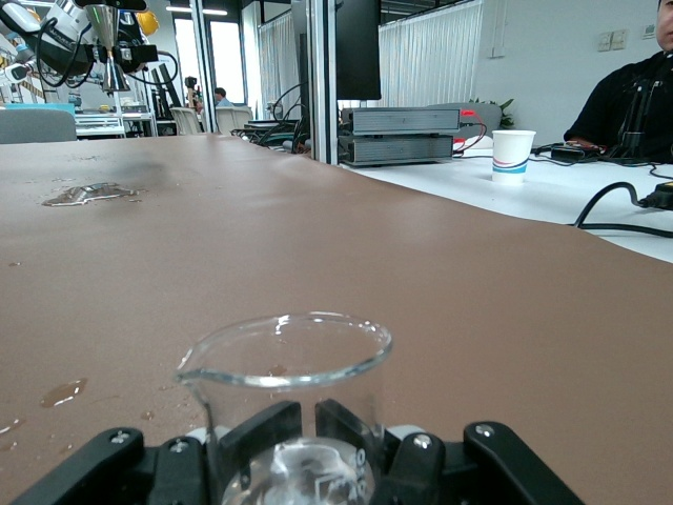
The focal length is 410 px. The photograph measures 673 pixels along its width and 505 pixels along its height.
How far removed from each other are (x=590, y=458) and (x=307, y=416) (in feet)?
0.388

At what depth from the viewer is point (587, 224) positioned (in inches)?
16.81

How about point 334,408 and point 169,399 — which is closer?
point 334,408

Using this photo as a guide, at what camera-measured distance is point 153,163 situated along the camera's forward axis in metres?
0.910

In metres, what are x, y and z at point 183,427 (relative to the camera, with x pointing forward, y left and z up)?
(0.168, 0.065, -0.072)

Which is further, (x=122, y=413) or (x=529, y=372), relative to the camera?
(x=529, y=372)

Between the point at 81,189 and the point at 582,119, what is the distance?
3.795 feet

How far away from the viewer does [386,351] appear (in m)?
0.136

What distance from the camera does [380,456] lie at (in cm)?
11.1

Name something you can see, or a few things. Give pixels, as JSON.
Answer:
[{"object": "beaker", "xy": [284, 363]}]

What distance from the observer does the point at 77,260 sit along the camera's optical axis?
0.349 metres

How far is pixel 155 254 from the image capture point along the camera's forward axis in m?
0.363

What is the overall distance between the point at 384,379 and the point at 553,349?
0.311 ft

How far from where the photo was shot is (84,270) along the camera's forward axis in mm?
328

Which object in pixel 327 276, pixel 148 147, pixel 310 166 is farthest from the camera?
pixel 148 147

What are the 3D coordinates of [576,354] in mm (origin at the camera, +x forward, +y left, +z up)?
(210, -124, -52)

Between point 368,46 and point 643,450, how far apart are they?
1.114 meters

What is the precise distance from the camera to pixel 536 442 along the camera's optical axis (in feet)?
0.514
